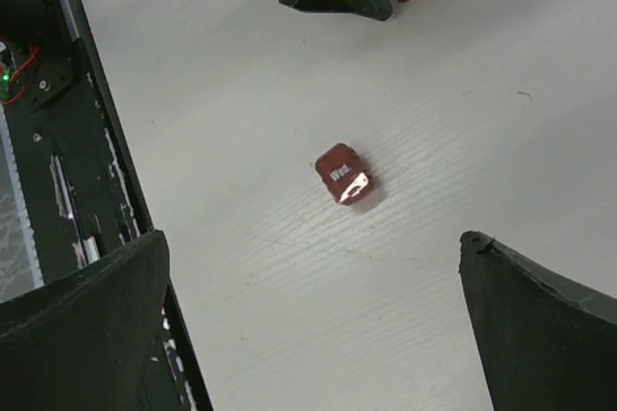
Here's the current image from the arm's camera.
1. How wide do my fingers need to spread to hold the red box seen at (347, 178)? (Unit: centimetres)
3.0 centimetres.
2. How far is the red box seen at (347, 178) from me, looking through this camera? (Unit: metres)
0.355 metres.
